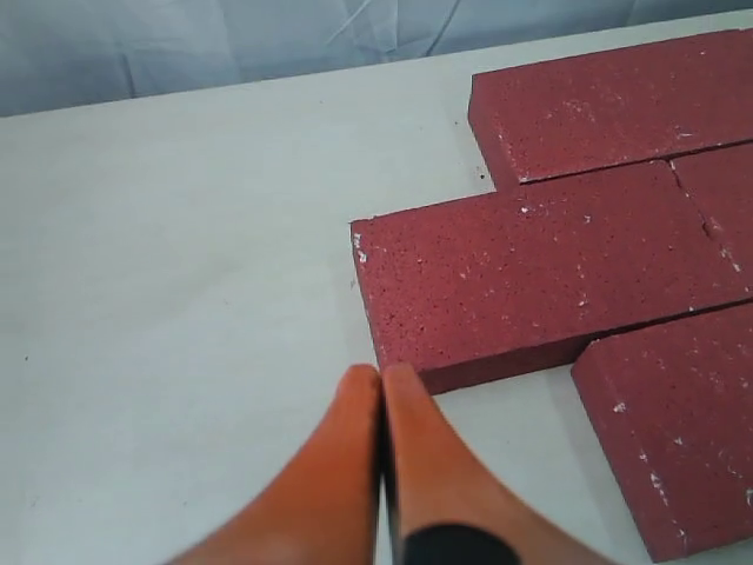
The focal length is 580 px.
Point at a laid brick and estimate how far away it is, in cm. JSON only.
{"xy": [487, 287], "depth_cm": 37.9}
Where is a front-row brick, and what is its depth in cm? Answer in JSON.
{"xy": [665, 389], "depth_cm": 33.8}
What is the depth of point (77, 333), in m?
0.42
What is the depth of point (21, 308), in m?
0.43
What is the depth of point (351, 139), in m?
0.52
